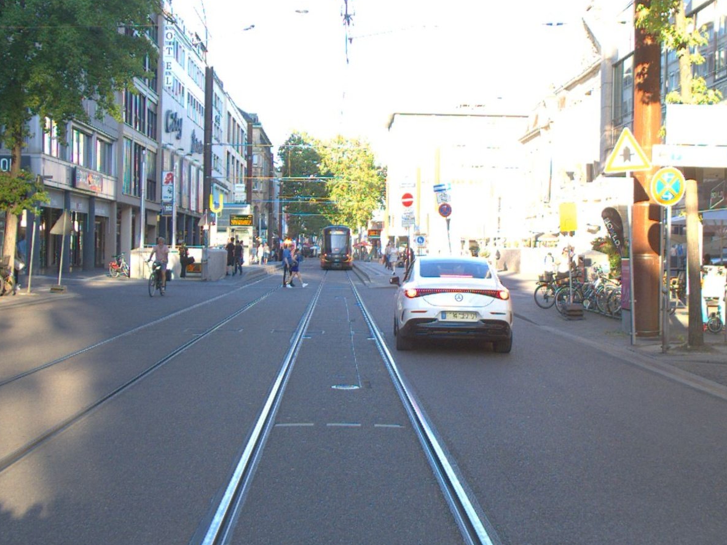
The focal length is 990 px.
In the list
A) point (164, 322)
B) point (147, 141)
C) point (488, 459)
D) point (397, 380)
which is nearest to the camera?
point (488, 459)

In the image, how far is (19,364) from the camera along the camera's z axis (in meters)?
13.2

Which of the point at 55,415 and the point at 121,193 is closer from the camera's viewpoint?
the point at 55,415

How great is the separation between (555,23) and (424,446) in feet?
43.7

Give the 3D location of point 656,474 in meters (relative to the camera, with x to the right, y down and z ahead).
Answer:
(2.09, 1.38, 7.13)

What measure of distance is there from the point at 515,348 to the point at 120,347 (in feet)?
20.2

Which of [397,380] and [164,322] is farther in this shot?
[164,322]

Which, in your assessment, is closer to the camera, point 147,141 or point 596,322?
point 596,322

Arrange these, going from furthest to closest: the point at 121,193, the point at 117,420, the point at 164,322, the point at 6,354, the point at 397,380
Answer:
the point at 121,193
the point at 164,322
the point at 6,354
the point at 397,380
the point at 117,420

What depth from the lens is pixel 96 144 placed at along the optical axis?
54.5 metres

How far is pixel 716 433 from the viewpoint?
8823 mm

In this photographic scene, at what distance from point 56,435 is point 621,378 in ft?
23.5

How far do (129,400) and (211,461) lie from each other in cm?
311

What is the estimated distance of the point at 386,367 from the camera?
13.3 metres

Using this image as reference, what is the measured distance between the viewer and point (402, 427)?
347 inches

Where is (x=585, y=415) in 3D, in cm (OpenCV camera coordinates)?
(215, 131, 964)

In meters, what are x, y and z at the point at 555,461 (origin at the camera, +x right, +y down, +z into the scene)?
(1.42, 1.34, 7.37)

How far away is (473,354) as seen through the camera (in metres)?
15.2

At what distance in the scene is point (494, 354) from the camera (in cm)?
1529

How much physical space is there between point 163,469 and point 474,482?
218 centimetres

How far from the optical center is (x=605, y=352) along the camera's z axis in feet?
52.6

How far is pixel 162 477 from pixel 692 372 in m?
9.06

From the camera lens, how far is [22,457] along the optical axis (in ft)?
24.8
